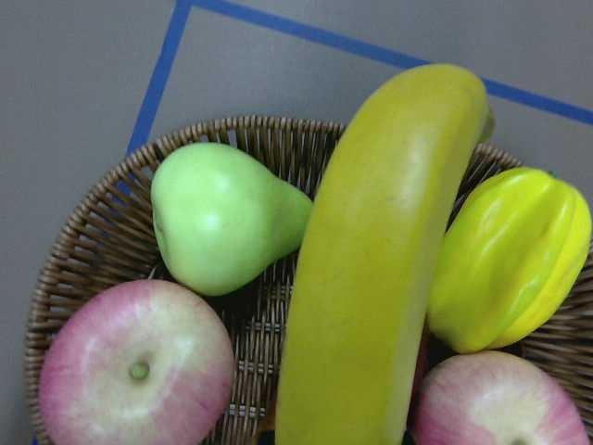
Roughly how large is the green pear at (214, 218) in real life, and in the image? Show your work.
True size ≈ 6.9 cm
Endpoints: (154, 177), (274, 260)
Size in the image = sqrt((274 - 154)^2 + (260 - 177)^2) = 146 px
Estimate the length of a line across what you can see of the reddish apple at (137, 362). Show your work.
True size ≈ 7.6 cm
Endpoints: (44, 362), (233, 362)
Size in the image = 233 - 44 = 189 px
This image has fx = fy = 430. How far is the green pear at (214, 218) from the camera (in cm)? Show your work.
Distance from the camera = focal length * true size / size in the image = 430 * 6.9 / 146 = 20.3 cm
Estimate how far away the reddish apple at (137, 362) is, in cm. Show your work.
Distance from the camera = focal length * true size / size in the image = 430 * 7.6 / 189 = 17.3 cm
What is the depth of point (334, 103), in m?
0.282
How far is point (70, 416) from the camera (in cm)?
16.3
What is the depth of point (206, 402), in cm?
17.8
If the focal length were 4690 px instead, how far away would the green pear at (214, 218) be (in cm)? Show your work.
Distance from the camera = focal length * true size / size in the image = 4690 * 6.9 / 146 = 221.7 cm
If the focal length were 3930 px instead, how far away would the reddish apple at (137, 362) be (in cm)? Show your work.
Distance from the camera = focal length * true size / size in the image = 3930 * 7.6 / 189 = 158.0 cm
